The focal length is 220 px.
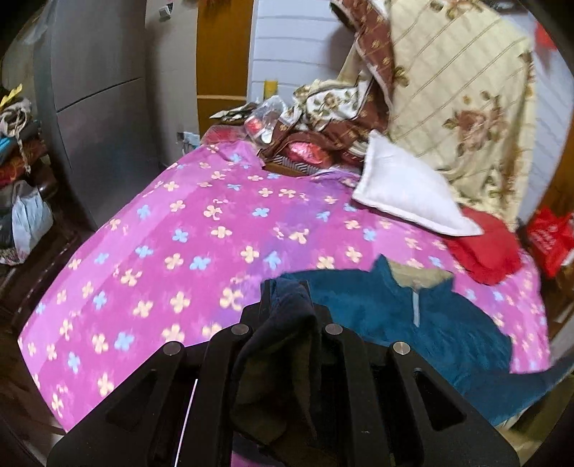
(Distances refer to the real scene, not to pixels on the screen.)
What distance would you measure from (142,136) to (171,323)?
1163mm

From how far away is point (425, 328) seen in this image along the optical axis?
1.074 feet

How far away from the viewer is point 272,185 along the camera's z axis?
2.066 feet

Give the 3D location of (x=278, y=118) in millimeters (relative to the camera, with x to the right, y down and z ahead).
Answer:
(-19, -433, 741)

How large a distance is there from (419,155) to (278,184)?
62.8 centimetres

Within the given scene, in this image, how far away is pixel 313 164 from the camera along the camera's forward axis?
2.416 ft

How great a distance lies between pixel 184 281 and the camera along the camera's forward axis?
384 millimetres

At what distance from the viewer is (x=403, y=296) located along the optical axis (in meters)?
0.378

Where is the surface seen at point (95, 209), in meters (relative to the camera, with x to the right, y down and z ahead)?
(-0.975, -0.131, 0.831)

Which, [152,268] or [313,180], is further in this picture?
[313,180]

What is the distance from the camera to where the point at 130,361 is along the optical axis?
0.841ft

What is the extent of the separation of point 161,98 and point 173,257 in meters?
1.328

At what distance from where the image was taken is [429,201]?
0.549m

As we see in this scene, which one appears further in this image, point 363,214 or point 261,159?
point 261,159

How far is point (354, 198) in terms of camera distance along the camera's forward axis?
569 millimetres

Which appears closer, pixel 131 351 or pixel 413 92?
pixel 131 351

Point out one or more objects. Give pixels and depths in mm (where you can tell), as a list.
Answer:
- grey fridge [96, 107]
- pink flowered sheet [187, 230]: 473 mm
- teal jacket [412, 316]: 348 mm
- heaped floral quilt [456, 100]
- white pillow [405, 187]: 575 mm

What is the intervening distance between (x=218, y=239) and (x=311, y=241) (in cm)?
20.3
